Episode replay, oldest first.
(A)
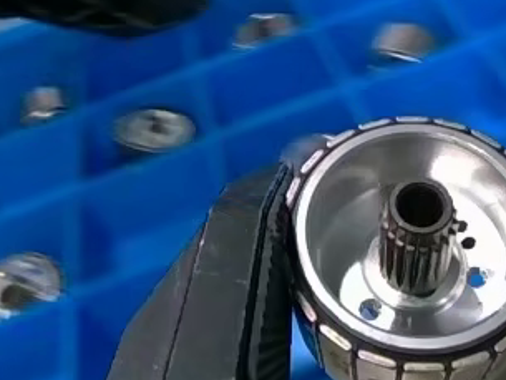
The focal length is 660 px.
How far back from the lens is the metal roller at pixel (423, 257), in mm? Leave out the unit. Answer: 76
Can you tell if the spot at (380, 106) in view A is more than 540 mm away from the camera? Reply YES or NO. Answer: NO
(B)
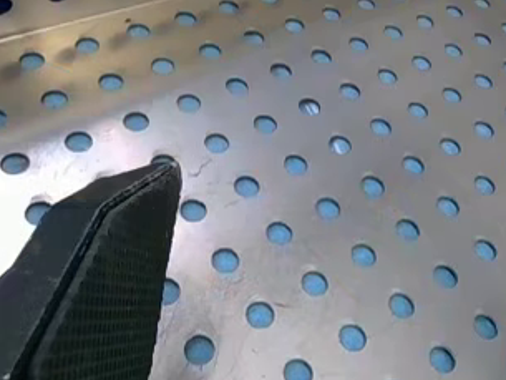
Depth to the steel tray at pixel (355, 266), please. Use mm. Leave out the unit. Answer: 156
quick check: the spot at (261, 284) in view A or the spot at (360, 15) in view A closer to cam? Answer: spot at (261, 284) in view A
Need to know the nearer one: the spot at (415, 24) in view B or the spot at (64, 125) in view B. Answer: spot at (64, 125) in view B
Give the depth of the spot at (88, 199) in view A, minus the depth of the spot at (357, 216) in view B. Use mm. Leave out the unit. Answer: 77
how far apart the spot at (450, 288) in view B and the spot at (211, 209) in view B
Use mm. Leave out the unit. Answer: 60
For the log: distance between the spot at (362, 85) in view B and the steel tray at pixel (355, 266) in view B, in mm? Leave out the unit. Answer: 59
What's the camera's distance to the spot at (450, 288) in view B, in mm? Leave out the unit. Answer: 157
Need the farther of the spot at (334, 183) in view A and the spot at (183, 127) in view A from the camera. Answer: spot at (183, 127) in view A
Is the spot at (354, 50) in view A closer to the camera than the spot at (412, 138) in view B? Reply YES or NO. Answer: NO
